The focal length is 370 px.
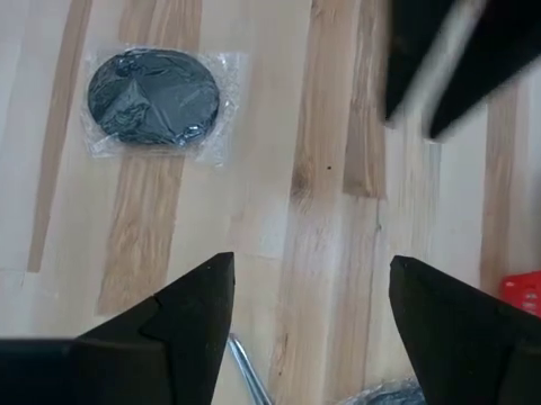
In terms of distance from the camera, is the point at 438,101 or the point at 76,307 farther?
the point at 76,307

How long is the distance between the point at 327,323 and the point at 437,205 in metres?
0.140

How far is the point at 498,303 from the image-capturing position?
0.239 ft

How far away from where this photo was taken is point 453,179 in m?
0.319

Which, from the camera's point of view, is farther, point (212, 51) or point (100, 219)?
point (212, 51)

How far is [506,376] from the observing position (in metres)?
0.058

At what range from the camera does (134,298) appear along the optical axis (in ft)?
0.898

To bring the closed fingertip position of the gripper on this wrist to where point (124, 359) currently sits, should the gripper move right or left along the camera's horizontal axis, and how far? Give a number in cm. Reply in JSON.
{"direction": "left", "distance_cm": 3.2}

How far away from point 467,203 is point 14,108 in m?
0.376

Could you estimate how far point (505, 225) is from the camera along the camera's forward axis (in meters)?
0.321

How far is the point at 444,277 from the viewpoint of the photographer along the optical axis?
0.285 feet

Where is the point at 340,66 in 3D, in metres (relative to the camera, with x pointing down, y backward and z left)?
(-0.118, -0.317, -0.062)

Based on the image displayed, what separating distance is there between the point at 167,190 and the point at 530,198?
0.321 m

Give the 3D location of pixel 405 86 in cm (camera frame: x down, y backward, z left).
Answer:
(-4.9, -15.3, -5.7)

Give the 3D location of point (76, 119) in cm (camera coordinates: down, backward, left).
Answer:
(-6.3, -28.3, 14.9)

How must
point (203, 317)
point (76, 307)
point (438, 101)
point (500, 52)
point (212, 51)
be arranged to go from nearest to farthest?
point (203, 317) < point (500, 52) < point (438, 101) < point (76, 307) < point (212, 51)

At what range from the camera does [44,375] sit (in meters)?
0.036

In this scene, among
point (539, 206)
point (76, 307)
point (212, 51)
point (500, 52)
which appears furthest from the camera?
point (539, 206)

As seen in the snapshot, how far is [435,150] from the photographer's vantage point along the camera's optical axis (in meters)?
0.320

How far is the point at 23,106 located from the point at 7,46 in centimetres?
4.9

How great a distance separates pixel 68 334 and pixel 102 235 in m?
0.074

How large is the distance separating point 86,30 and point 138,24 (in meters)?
0.040

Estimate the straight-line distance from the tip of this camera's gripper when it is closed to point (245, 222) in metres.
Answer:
0.185

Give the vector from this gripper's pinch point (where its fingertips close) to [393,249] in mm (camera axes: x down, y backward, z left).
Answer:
(20, -196, -91)

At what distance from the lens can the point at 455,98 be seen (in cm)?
16.7

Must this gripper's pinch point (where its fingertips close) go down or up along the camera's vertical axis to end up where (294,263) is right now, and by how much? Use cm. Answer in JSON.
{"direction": "down", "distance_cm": 3.0}
